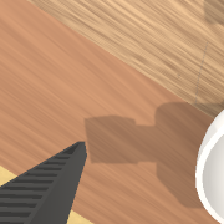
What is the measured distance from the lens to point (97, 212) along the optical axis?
0.21m

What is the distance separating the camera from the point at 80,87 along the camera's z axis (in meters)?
0.16

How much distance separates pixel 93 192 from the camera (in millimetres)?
205

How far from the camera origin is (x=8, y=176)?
5.084 feet

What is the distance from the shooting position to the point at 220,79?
0.14 m
